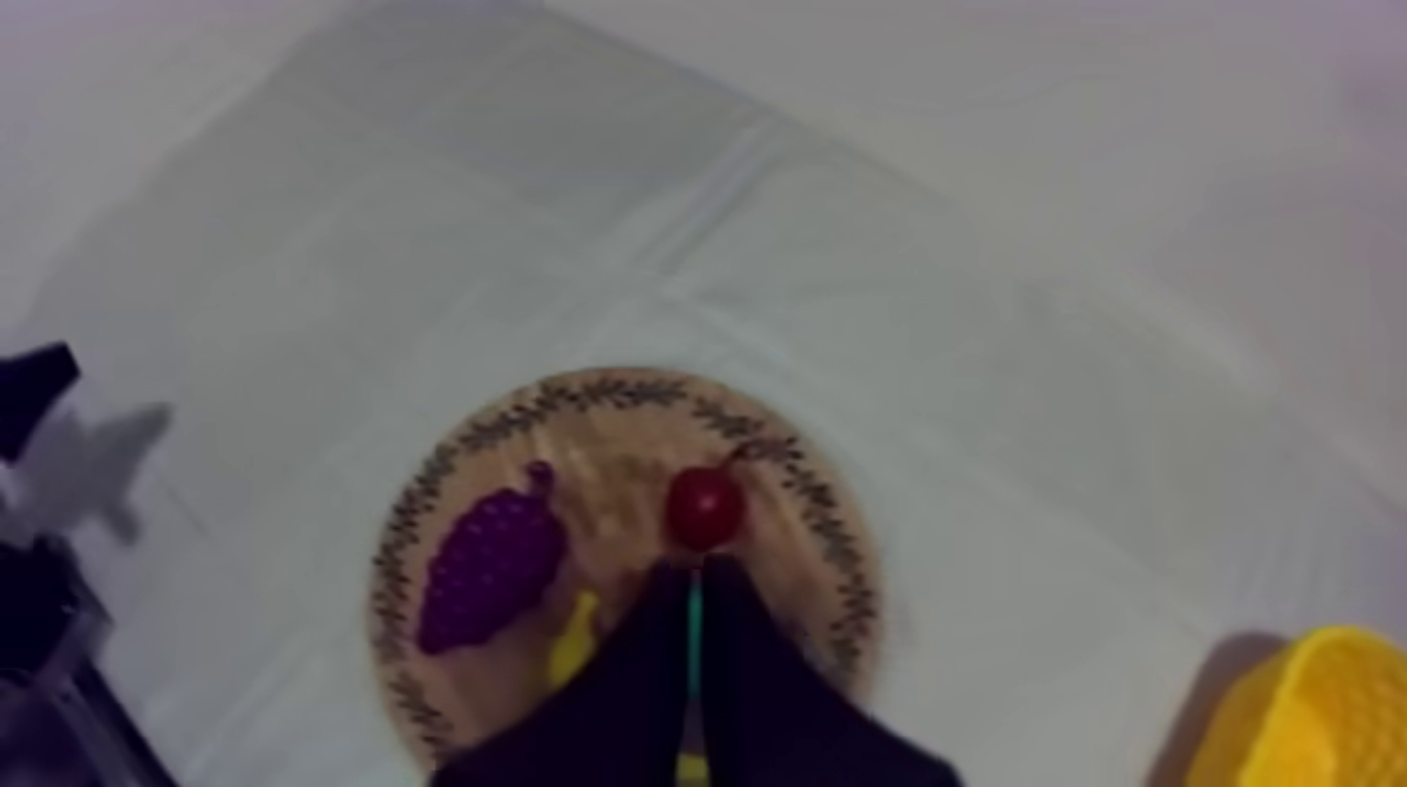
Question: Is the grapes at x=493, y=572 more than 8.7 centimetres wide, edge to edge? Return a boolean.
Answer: False

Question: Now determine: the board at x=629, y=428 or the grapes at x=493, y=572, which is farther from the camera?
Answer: The board is deeper.

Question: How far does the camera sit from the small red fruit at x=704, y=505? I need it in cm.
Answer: The depth is 44.8 centimetres.

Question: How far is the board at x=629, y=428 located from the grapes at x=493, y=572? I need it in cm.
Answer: I'd say 13.0 centimetres.

